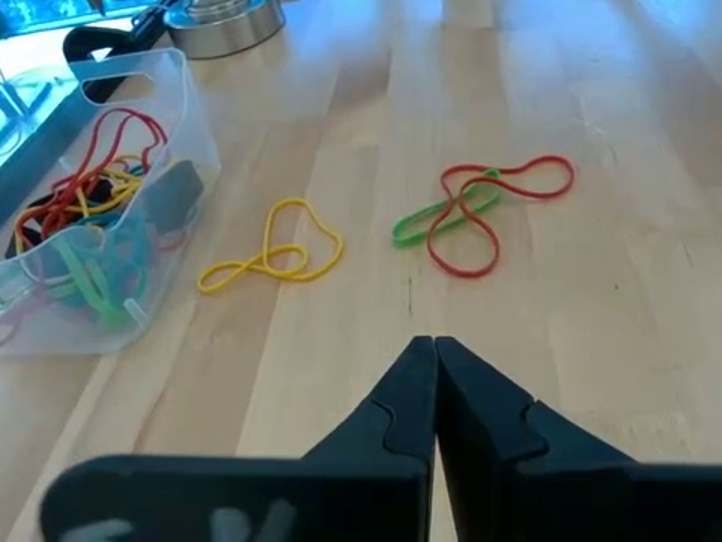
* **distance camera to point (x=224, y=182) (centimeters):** 35.0
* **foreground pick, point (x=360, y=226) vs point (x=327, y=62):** point (x=360, y=226)
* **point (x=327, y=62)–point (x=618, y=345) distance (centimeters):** 36.1
